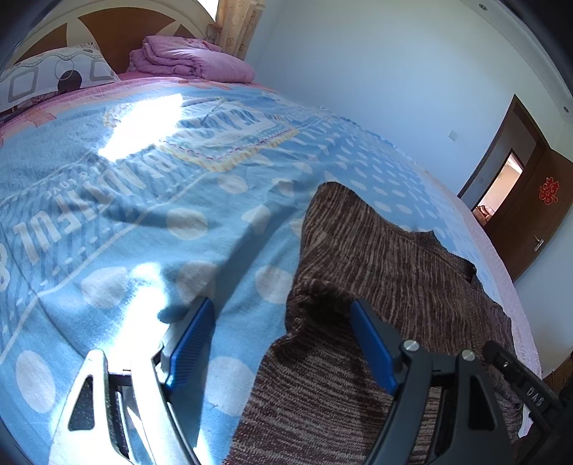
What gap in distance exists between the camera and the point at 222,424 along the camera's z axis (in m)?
0.071

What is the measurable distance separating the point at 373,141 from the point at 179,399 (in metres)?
0.978

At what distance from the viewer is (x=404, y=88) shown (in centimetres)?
139.6

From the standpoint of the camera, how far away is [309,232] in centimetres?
18.2

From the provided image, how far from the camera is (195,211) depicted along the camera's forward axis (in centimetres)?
15.0

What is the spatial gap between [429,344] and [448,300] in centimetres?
7.6

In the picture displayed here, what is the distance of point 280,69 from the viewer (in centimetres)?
164.8

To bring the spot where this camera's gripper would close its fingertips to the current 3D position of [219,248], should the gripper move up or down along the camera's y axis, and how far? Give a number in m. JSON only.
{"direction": "up", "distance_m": 0.033}

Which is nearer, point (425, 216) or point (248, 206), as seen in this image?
point (248, 206)

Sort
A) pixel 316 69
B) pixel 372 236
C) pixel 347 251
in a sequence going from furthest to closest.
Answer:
pixel 316 69, pixel 372 236, pixel 347 251

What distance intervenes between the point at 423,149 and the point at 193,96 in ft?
6.968

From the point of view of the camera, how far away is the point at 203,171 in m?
0.193

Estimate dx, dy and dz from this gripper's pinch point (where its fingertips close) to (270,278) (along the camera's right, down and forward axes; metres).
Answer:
(-0.006, -0.012, 0.012)

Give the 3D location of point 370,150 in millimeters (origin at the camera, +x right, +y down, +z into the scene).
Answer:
(274, -287, 583)

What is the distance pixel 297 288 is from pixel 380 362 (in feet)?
0.204

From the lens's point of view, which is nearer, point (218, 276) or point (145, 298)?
point (145, 298)

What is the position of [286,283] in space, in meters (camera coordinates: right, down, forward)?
(0.005, 0.026, 0.145)

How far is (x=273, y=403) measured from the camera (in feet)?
0.278

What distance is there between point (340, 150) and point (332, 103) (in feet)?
5.716

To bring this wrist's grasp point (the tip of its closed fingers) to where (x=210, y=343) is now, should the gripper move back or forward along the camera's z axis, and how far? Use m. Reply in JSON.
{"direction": "back", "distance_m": 0.033}

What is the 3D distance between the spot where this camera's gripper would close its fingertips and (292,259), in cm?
4.2

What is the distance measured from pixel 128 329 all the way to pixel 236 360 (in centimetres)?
5.5

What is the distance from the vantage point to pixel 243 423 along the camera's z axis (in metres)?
0.074

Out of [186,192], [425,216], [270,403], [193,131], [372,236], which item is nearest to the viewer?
[270,403]

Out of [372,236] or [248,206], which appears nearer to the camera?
[248,206]

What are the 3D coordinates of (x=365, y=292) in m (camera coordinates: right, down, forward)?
(0.065, 0.036, 0.156)

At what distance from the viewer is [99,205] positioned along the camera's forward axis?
0.381ft
